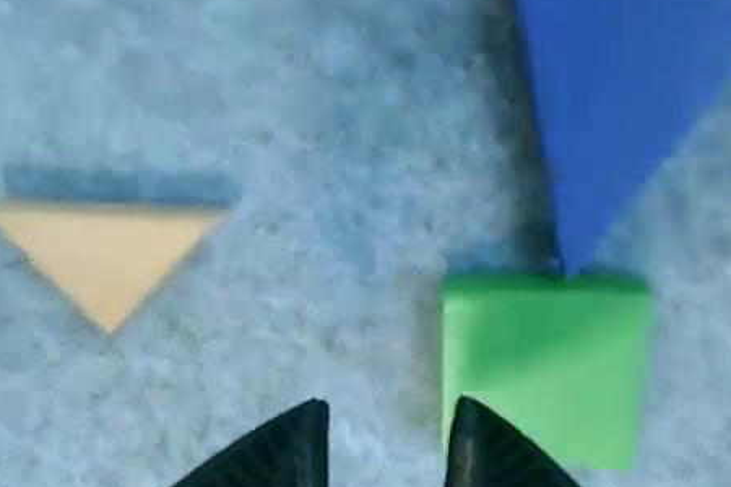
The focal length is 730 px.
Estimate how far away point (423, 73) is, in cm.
12.3
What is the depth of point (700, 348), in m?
0.133
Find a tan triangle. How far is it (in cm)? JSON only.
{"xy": [104, 249], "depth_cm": 13.4}
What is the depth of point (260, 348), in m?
0.147
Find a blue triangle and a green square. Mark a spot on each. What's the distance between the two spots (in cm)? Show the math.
Blue triangle: at (621, 56), depth ≈ 11.2 cm
Green square: at (546, 370), depth ≈ 12.9 cm
Offset across the image ≈ 5.0 cm
Depth offset = 12.9 - 11.2 = 1.7 cm
Distance = sqrt(offset across the image^2 + depth offset^2) = sqrt(5.0^2 + 1.7^2) = 5.3 cm
